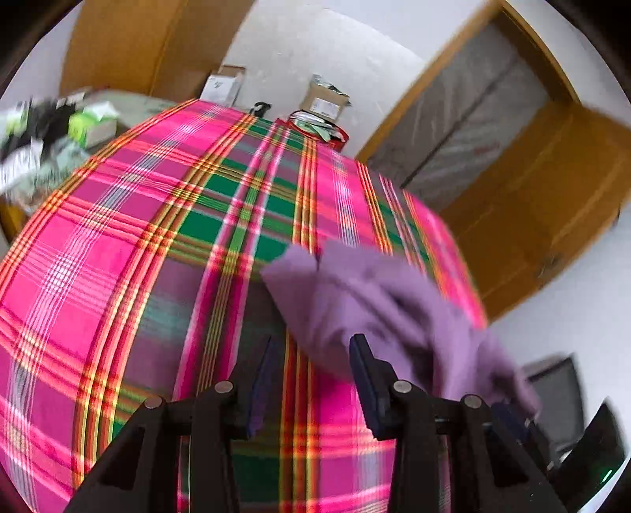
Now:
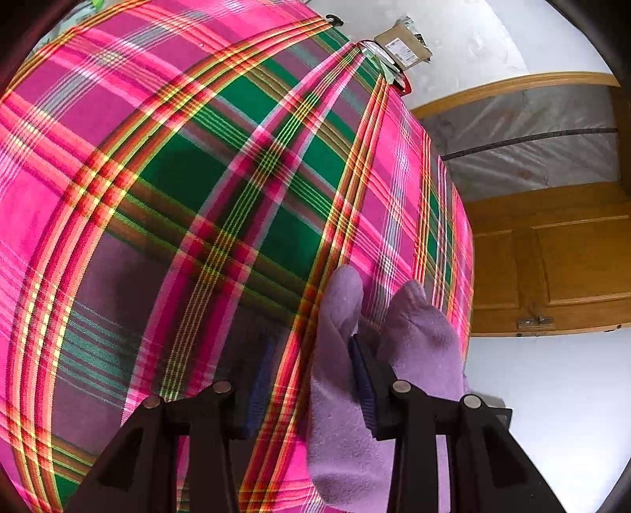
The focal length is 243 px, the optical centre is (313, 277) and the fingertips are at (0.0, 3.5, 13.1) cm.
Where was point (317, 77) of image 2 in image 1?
[259, 159]
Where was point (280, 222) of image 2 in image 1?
[262, 243]
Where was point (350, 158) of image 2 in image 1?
[297, 200]
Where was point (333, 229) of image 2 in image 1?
[299, 241]
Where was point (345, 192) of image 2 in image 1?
[300, 220]
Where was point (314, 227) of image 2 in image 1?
[284, 242]
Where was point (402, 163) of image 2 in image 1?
[343, 191]
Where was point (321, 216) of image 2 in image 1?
[288, 235]
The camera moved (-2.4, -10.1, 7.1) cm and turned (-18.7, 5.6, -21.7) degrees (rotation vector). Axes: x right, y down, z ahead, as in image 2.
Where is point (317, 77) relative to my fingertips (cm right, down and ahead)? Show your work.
In image 1: (259, 159)
Lens distortion: too large to triangulate
Depth ≈ 18.8 cm
Right of the camera ≈ 0.5 cm
Down from the camera ≈ -20.6 cm
Offset = (right, down, depth) − fingertips = (0.5, -20.6, 18.8) − (0.0, 3.5, 13.1) = (0.5, -24.1, 5.7) cm
Would the fingertips close on that exact spot? no
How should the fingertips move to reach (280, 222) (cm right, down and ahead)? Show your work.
In image 1: (262, 243)
Lens distortion: small
Corrected for the turn = (262, 243) rotated by (18.7, -5.6, 21.7) degrees = (264, 130)
Shift in y = 130 − 222 = -92 px
Pixels from centre = 130 − 277 = -147 px
Depth = (focal length × move down − pixels from centre × move ahead) / shift = (243 × (-10.1) − (-147) × 7.1) / (-92) = (-2454.3 − (-1043.7)) / (-92) = -1410.6 / (-92) = 15.3 cm
Right of the camera = (x − centre x) × depth / focal length = (280 − 313) × 15.3 / 243 = -2.1 cm
Down from the camera = (y − centre y) × depth / focal length = (222 − 277) × 15.3 / 243 = -3.5 cm
Offset = (right, down, depth) − fingertips = (-2.1, -3.5, 15.3) − (0.0, 3.5, 13.1) = (-2.1, -7.0, 2.2) cm
Would the fingertips close on that exact spot? no
